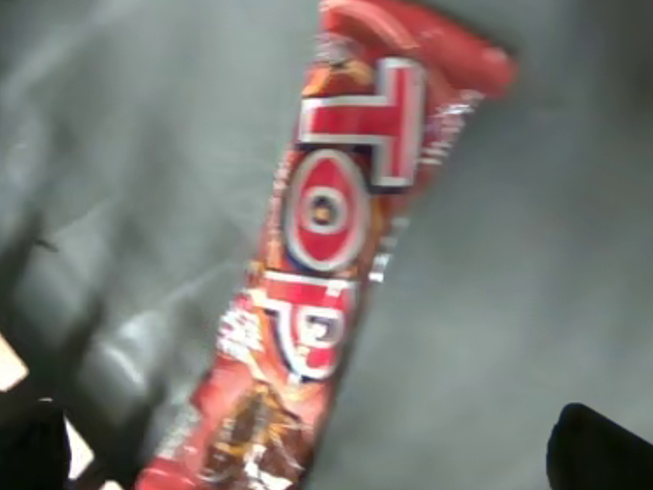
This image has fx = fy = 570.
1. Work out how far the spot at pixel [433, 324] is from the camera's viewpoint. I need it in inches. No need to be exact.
Around 7 in
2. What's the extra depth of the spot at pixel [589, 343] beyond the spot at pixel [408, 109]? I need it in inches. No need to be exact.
Around 1 in
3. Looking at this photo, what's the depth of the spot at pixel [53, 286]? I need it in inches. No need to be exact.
Around 8 in
